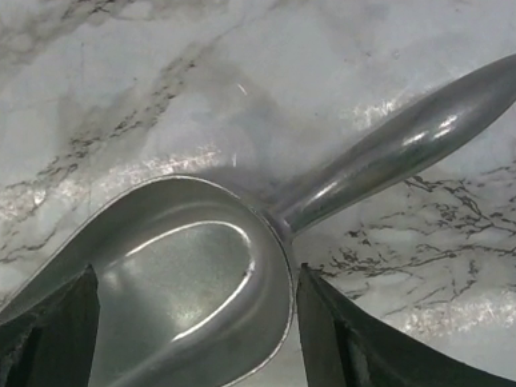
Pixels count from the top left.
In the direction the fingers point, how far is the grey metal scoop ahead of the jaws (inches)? 2.0 inches
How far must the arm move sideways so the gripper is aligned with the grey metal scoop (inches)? Left by 0.2 inches
